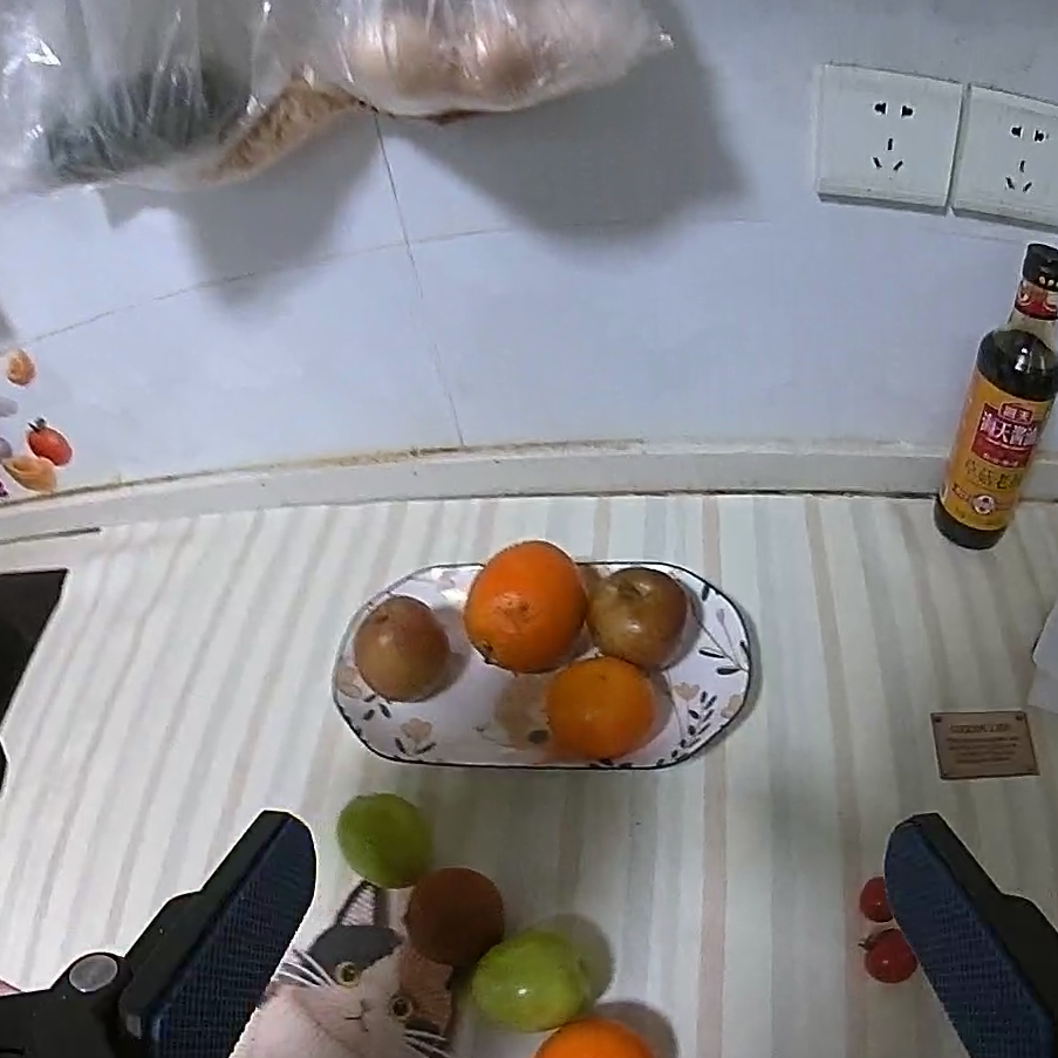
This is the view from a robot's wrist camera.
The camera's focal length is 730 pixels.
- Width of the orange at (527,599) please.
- About 72 mm.
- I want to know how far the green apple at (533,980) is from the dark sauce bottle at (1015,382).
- About 458 mm.
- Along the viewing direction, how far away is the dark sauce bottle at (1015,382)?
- About 402 mm.
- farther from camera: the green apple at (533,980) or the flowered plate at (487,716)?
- The flowered plate.
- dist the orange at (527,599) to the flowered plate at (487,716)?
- About 86 mm.
